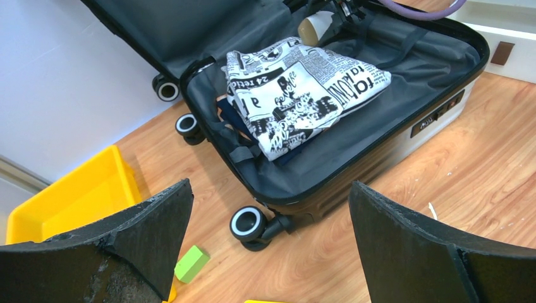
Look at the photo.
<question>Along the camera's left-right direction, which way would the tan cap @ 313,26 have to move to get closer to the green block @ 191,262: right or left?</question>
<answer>left</answer>
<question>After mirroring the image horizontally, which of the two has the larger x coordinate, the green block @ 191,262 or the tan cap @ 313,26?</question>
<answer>the green block</answer>
